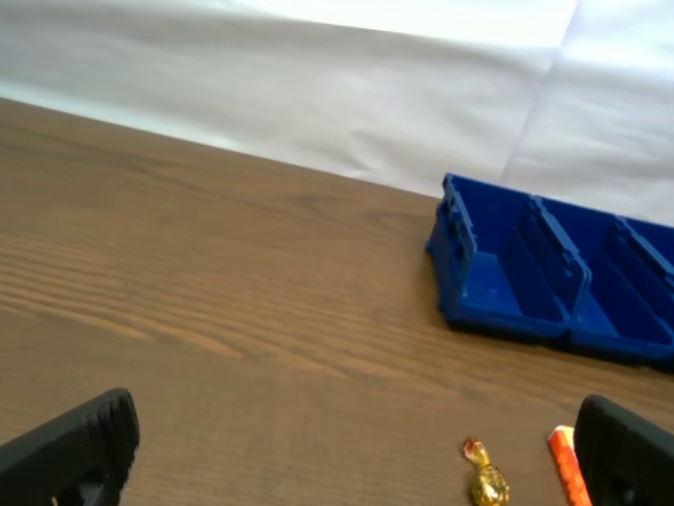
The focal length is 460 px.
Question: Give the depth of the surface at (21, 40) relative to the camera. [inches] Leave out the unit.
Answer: 21.9

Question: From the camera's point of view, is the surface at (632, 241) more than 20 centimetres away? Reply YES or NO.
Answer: YES

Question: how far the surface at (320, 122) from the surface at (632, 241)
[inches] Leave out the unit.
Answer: 14.6

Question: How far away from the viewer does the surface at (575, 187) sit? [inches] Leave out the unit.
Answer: 23.1

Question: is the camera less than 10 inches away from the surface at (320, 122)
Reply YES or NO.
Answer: NO

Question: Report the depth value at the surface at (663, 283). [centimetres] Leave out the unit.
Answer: 39.3

